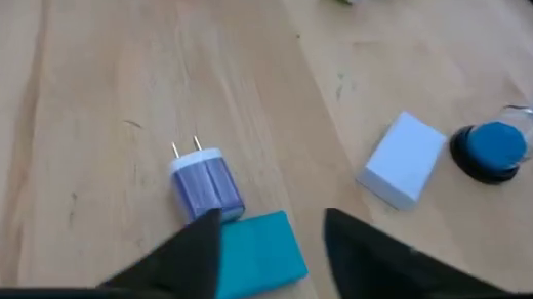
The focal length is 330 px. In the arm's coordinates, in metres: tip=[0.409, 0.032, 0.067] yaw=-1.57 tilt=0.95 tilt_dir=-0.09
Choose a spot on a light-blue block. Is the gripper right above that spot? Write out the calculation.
Light-blue block: at (262, 263)
Spot straight below the gripper: (249, 268)
Offset right in the image ~ 0.006 m
Offset up in the image ~ 0.003 m
Image right, in the arm's axes = (cos(yaw), sin(yaw)) = (cos(-1.57), sin(-1.57)) = (0.001, -1.000)
Image up, in the arm's axes = (-sin(yaw), cos(yaw)) = (1.000, 0.001)
Move = offset right * image right + offset up * image up = 0.006 * (0.001, -1.000) + 0.003 * (1.000, 0.001) = (0.003, -0.006) m
Target = tip + move = (0.409, 0.032) + (0.003, -0.006) = (0.412, 0.026) m
Length of the move = sqrt(0.003**2 + (-0.006)**2) = 0.007 m
Lined up (within 0.02 m)? 0.007 < 0.02, so yes
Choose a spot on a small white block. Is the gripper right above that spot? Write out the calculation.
Small white block: at (395, 176)
Spot straight below the gripper: (249, 268)
Offset right in the image ~ 0.088 m
Offset up in the image ~ 0.058 m
Image right, in the arm's axes = (cos(yaw), sin(yaw)) = (cos(-1.57), sin(-1.57)) = (0.001, -1.000)
Image up, in the arm's axes = (-sin(yaw), cos(yaw)) = (1.000, 0.001)
Move = offset right * image right + offset up * image up = 0.088 * (0.001, -1.000) + 0.058 * (1.000, 0.001) = (0.058, -0.088) m
Target = tip + move = (0.409, 0.032) + (0.058, -0.088) = (0.467, -0.056) m
Length of the move = sqrt(0.058**2 + (-0.088)**2) = 0.105 m
Lined up (within 0.02 m)? 0.105 >= 0.02, so no
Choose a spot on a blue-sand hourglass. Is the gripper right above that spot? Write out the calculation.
Blue-sand hourglass: at (492, 145)
Spot straight below the gripper: (249, 268)
Offset right in the image ~ 0.162 m
Offset up in the image ~ 0.085 m
Image right, in the arm's axes = (cos(yaw), sin(yaw)) = (cos(-1.57), sin(-1.57)) = (0.001, -1.000)
Image up, in the arm's axes = (-sin(yaw), cos(yaw)) = (1.000, 0.001)
Move = offset right * image right + offset up * image up = 0.162 * (0.001, -1.000) + 0.085 * (1.000, 0.001) = (0.085, -0.162) m
Target = tip + move = (0.409, 0.032) + (0.085, -0.162) = (0.494, -0.130) m
Length of the move = sqrt(0.085**2 + (-0.162)**2) = 0.183 m
Lined up (within 0.02 m)? 0.183 >= 0.02, so no
